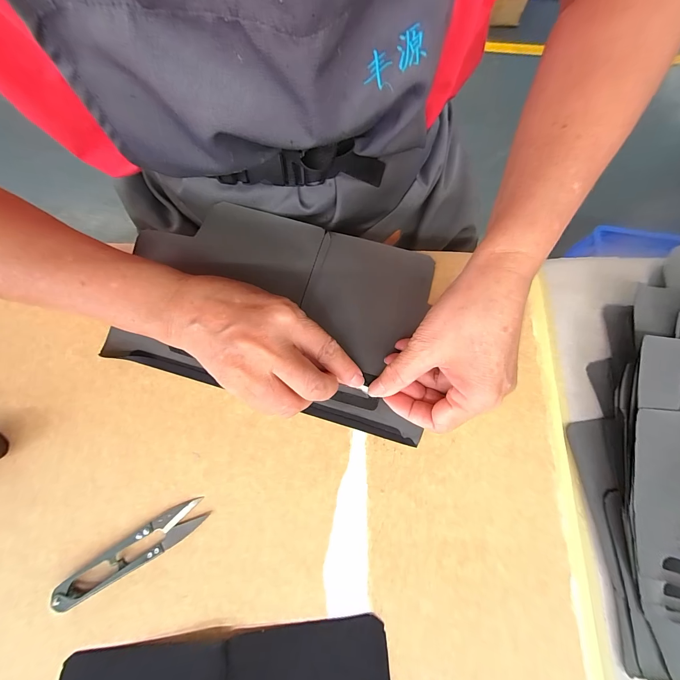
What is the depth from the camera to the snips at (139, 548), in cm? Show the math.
Edges: (55, 612), (210, 512)
Actual span across the line of sight ≈ 13.0 cm
Span in the image = √((210 - 55)² + (612 - 512)²) = 184 px
Focal length ≈ 310 px
Distance = focal length × actual span / span in the image = 310 × 13.0 / 184 = 21.9 cm
